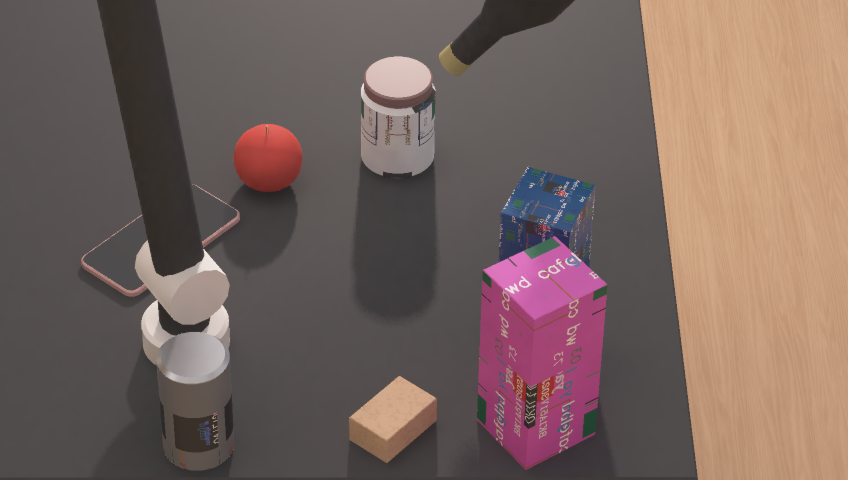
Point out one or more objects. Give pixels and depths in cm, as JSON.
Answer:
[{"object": "jar", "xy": [397, 117], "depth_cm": 266.5}]

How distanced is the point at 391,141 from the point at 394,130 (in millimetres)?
15

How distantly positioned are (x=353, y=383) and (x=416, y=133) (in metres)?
0.310

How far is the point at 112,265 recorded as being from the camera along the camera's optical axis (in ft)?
8.570

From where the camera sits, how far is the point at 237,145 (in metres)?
2.686

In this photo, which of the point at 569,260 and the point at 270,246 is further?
the point at 270,246

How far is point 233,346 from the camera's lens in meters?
2.542

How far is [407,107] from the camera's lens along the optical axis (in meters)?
2.662

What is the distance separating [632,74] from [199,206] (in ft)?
1.681

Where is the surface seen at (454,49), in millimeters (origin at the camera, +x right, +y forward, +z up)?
(30, 2571, 187)

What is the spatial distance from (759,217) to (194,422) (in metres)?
1.749

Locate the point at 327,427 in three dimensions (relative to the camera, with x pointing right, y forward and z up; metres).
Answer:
(-0.091, 2.463, -0.176)

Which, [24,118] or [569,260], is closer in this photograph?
[569,260]

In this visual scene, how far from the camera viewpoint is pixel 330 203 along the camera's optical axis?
8.851 ft

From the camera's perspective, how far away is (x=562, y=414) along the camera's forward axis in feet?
7.901

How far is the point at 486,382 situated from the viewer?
2.424 meters

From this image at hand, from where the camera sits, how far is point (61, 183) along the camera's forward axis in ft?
8.908

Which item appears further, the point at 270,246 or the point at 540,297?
the point at 270,246
